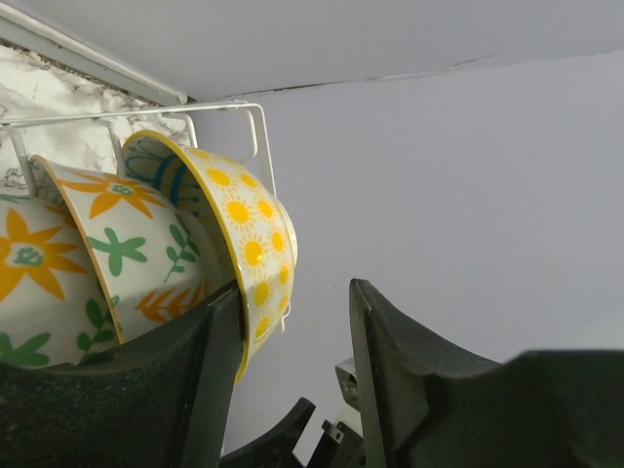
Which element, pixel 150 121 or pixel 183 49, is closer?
pixel 183 49

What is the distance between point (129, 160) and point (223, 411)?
0.12 meters

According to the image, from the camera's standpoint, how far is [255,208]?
0.15 meters

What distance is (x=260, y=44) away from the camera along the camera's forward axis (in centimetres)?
43.4

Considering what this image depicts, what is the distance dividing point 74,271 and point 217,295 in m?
0.05

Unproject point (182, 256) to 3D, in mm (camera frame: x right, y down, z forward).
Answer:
(-51, 7, 146)

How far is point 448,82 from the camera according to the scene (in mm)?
557

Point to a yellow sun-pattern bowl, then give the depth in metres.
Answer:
(245, 219), 0.145 metres

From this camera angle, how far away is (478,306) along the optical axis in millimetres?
575

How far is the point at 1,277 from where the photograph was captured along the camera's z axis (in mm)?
109

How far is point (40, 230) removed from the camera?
126mm

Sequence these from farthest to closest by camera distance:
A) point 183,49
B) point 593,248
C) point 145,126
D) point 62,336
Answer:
point 593,248 → point 145,126 → point 183,49 → point 62,336

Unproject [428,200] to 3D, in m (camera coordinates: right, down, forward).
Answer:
(0.171, -0.059, 0.579)

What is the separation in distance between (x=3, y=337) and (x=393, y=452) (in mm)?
107

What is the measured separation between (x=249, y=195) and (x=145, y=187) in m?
0.04

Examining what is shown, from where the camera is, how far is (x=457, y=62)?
53.1cm

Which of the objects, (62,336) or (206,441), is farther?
(62,336)

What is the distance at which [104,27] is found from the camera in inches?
14.32
